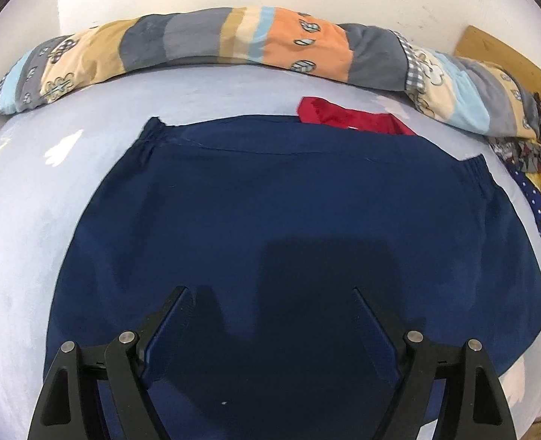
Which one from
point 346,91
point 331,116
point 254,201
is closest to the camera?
point 254,201

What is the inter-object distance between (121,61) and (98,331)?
499 mm

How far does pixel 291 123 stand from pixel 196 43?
29.2 centimetres

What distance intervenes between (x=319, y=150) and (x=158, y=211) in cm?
14.8

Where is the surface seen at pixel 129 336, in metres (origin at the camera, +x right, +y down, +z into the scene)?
(-0.051, 0.041, 0.064)

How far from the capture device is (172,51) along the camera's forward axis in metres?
0.325

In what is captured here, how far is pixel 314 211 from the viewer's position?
0.162 metres

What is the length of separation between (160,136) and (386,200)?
0.705 ft

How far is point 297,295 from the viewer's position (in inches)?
5.08

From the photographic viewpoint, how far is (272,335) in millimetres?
116

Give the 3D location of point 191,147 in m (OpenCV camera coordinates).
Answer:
(-0.071, -0.065, 0.190)

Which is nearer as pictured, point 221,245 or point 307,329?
point 307,329

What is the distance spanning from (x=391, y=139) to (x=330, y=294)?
20.1 centimetres

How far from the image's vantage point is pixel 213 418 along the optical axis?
0.286 feet

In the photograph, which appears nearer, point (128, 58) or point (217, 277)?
point (217, 277)

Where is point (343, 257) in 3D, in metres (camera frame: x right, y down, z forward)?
(0.047, 0.024, 0.143)

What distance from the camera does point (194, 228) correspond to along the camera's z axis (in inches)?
5.79

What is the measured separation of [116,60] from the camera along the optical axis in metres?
0.312

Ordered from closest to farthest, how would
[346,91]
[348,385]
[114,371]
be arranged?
[114,371] < [348,385] < [346,91]

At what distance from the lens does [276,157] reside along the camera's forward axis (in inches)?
7.56

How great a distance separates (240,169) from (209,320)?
0.116m

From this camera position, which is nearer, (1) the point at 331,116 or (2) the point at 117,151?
(2) the point at 117,151

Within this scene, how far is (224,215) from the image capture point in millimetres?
155
